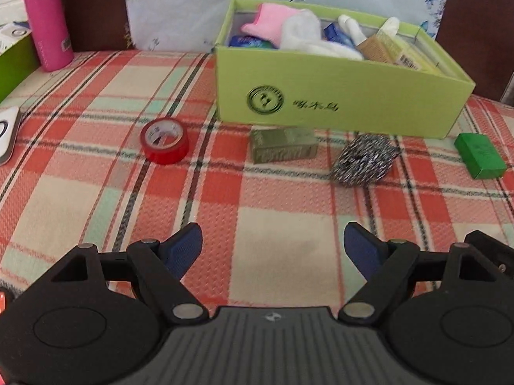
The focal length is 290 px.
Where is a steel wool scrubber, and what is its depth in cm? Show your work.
Location: (363, 161)
Edge pixels: (344, 147), (385, 175)
Span in the image = √((385 − 344)² + (175 − 147)²) = 50 px
Actual span ≈ 4.4 cm
Depth = focal length × actual span / span in the image = 290 × 4.4 / 50 = 25.5 cm
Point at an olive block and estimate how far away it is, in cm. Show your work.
Location: (284, 145)
Edge pixels: (251, 146), (317, 142)
Span in the image = √((317 − 251)² + (146 − 142)²) = 66 px
Actual span ≈ 6.0 cm
Depth = focal length × actual span / span in the image = 290 × 6.0 / 66 = 26.4 cm
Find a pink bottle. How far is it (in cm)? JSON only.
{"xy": [46, 15], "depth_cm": 30.5}
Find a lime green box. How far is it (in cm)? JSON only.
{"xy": [338, 94], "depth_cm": 27.2}
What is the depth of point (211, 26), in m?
0.393
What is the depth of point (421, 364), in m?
0.039
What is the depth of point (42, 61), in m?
0.354
